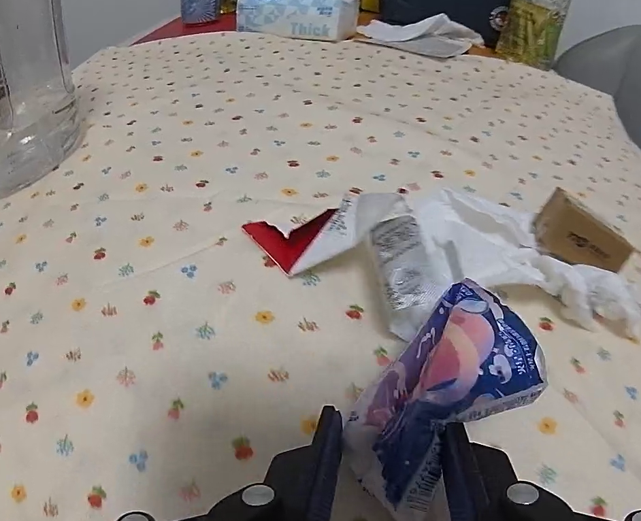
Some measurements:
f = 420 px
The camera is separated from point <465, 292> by 4.9 in.
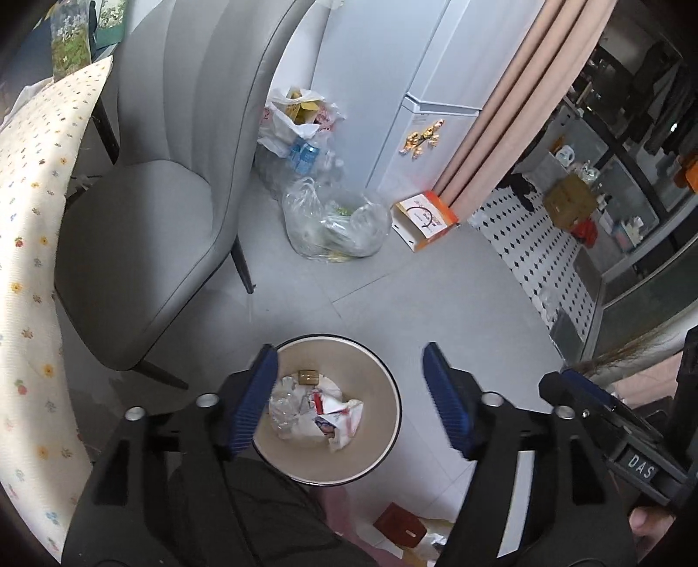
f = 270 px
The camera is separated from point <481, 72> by 24.1 in.
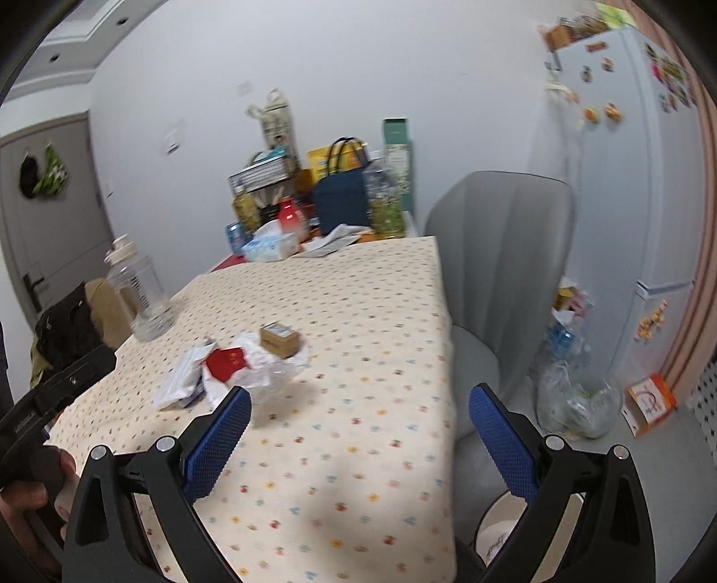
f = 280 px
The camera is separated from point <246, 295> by 21.8 in.
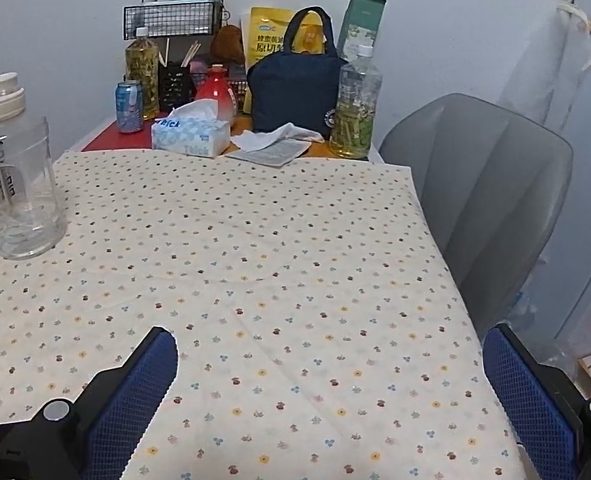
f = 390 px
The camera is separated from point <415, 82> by 43.4 in.
